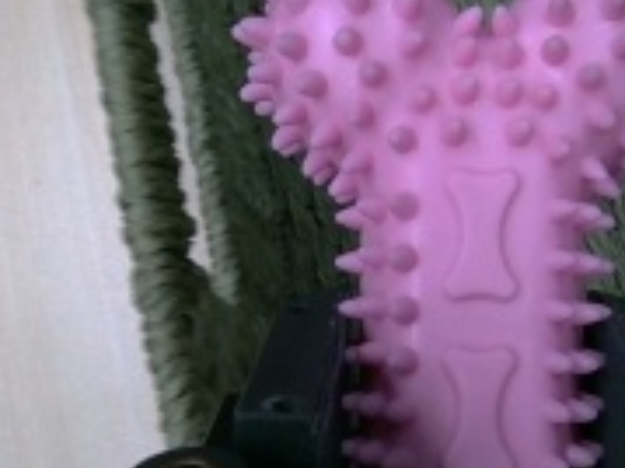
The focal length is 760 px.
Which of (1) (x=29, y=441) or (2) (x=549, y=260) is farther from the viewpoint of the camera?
(1) (x=29, y=441)

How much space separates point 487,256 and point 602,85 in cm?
2.0

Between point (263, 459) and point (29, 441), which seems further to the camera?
point (29, 441)

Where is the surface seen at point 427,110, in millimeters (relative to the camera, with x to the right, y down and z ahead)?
(12, -12, 76)

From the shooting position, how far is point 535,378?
7.2 cm

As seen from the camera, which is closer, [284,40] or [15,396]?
[284,40]

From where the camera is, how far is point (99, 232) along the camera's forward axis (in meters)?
0.257

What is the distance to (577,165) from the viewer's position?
73mm

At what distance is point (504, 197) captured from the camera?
0.240 ft

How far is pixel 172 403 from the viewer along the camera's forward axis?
106mm

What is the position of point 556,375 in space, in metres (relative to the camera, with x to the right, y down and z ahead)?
(0.024, 0.014, 0.073)

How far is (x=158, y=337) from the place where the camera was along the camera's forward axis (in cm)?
12.0

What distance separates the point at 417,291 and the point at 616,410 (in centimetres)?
2.5

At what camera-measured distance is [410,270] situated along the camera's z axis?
7.6 centimetres

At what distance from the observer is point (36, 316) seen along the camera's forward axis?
255 mm

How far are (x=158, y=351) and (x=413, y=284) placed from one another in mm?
56

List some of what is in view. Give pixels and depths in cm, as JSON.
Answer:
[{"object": "pink spiked bone toy", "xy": [473, 309], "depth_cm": 7.3}]
